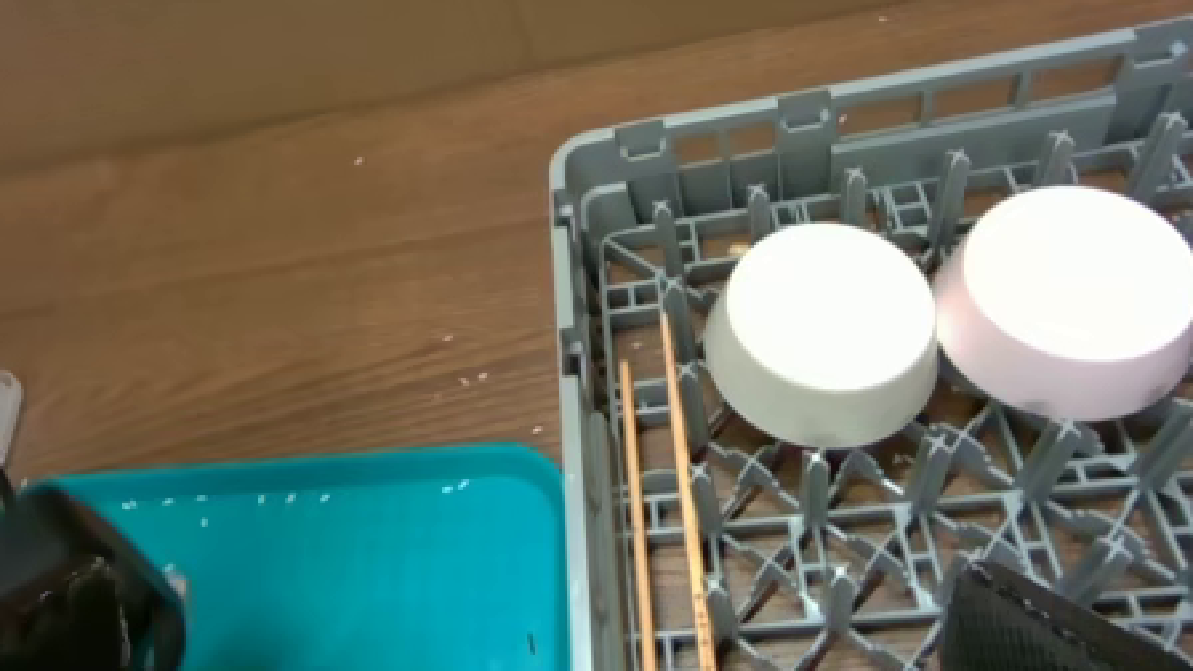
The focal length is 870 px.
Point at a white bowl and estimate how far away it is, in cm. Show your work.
Location: (818, 334)
Edge pixels: (707, 335), (933, 335)
Size in pixels = 933 − 707 = 226 px
Real size ≈ 10.6 cm
Distance = focal length × real size / size in pixels = 870 × 10.6 / 226 = 40.8 cm
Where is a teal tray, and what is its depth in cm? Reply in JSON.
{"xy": [368, 563], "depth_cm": 50.7}
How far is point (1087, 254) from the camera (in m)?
0.402
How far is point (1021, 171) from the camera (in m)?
0.517
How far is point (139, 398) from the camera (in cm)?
62.8
